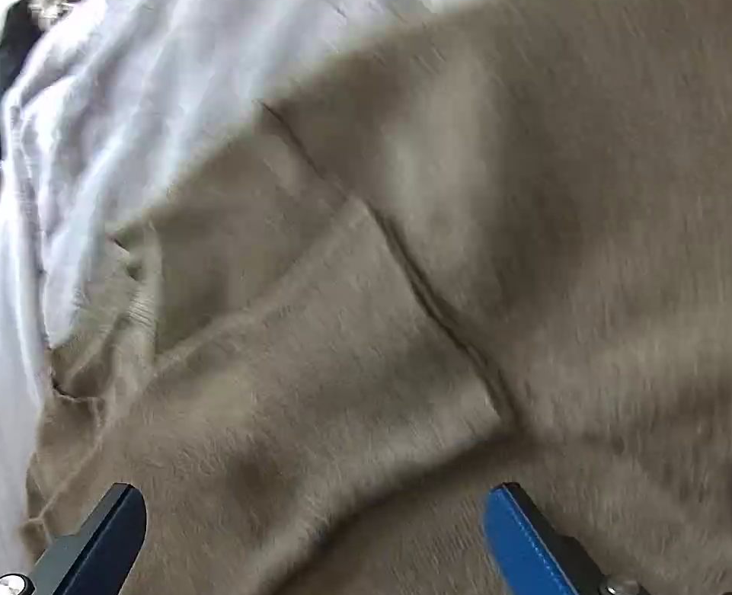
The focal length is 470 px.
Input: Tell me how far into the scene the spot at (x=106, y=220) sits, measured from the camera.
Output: 9.3 inches
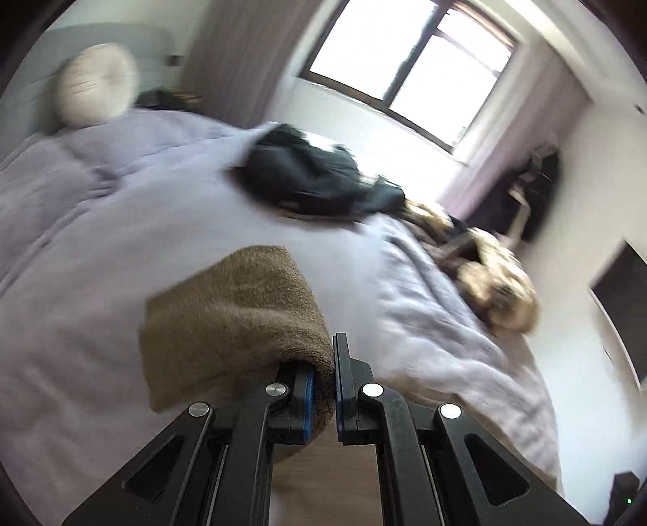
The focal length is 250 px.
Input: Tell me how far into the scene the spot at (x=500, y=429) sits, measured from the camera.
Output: 13.8 inches
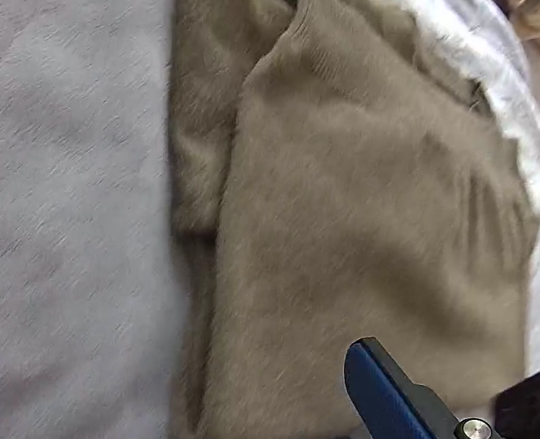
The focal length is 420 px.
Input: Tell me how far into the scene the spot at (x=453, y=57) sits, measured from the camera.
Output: 14.5 inches
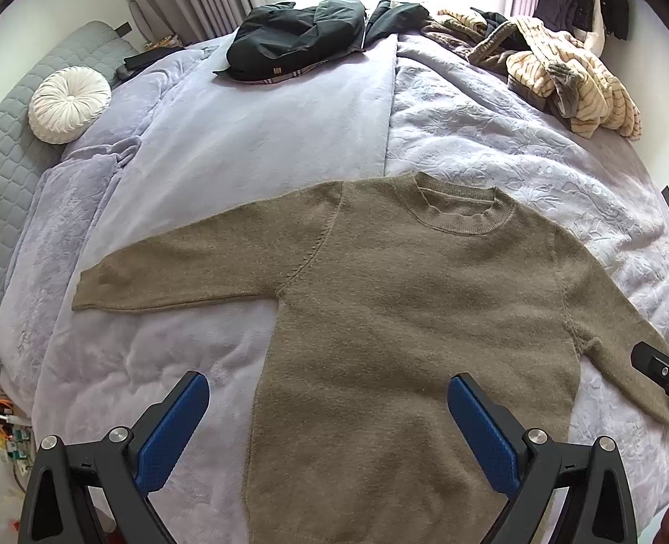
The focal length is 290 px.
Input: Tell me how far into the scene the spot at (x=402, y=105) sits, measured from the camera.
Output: 19.4 inches
